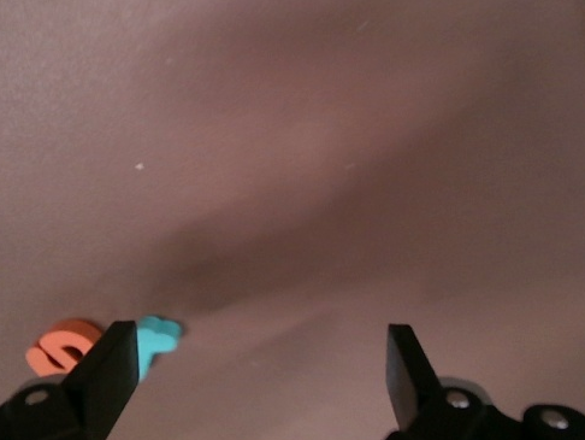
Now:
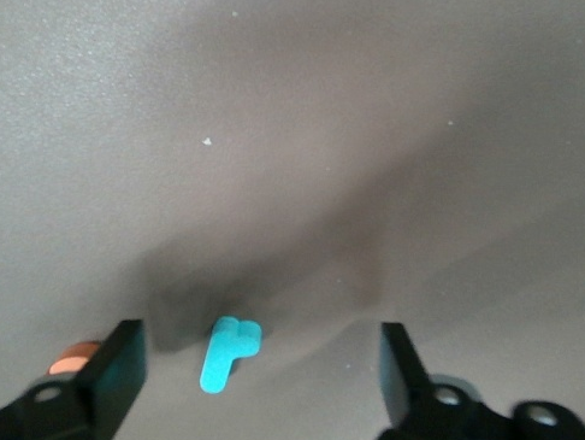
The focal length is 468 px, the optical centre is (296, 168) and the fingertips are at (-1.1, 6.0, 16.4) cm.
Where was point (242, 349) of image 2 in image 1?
[158, 345]
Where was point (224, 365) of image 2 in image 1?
[143, 358]
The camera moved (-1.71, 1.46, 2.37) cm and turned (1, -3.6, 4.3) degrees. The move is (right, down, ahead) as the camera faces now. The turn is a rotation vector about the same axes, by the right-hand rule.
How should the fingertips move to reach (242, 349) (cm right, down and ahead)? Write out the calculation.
In image 1: (158, 345)
Lens distortion: small
Without the rotation = (158, 345) rotated by (-1, 3.6, -4.3) degrees = (202, 360)
Disparity in x = 202 − 242 = -40 px
Pixels from centre = 202 − 296 = -94 px
Depth = (focal length × move right − pixels from centre × move ahead) / disparity = (468 × (-1.71) − (-94) × 2.37) / (-40) = (-800.28 − (-222.78)) / (-40) = -577.5 / (-40) = 14.4 cm
Right of the camera = (x − centre x) × depth / focal length = (242 − 296) × 14.4 / 468 = -1.7 cm
Down from the camera = (y − centre y) × depth / focal length = (349 − 168) × 14.4 / 468 = 5.6 cm
From the fingertips = (right, down, depth) − fingertips = (-1.7, 5.6, 14.4) − (-1.1, 6.0, 16.4) = (-0.6, -0.4, -2.0) cm
Is that point where the fingertips would close? yes
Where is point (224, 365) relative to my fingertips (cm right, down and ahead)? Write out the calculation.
In image 1: (143, 358)
Lens distortion: small
Without the rotation = (143, 358) rotated by (-1, 3.6, -4.3) degrees = (189, 374)
Disparity in x = 189 − 224 = -35 px
Pixels from centre = 189 − 296 = -107 px
Depth = (focal length × move right − pixels from centre × move ahead) / disparity = (468 × (-1.71) − (-107) × 2.37) / (-35) = (-800.28 − (-253.59)) / (-35) = -546.69 / (-35) = 15.6 cm
Right of the camera = (x − centre x) × depth / focal length = (224 − 296) × 15.6 / 468 = -2.4 cm
Down from the camera = (y − centre y) × depth / focal length = (365 − 168) × 15.6 / 468 = 6.6 cm
From the fingertips = (right, down, depth) − fingertips = (-2.4, 6.6, 15.6) − (-1.1, 6.0, 16.4) = (-1.3, 0.6, -0.8) cm
Is that point where the fingertips would close? yes
